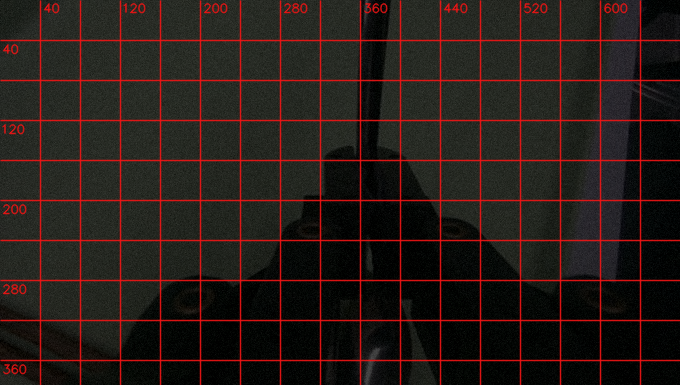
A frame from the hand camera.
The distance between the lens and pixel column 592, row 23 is 8.2 in.
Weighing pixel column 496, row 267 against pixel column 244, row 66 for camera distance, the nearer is pixel column 496, row 267.
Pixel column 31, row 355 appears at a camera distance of 4.5 in.
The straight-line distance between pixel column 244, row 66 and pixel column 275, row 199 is 2.8 in.
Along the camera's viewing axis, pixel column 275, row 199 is 5.8 in out.
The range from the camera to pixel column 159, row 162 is 5.8 in.
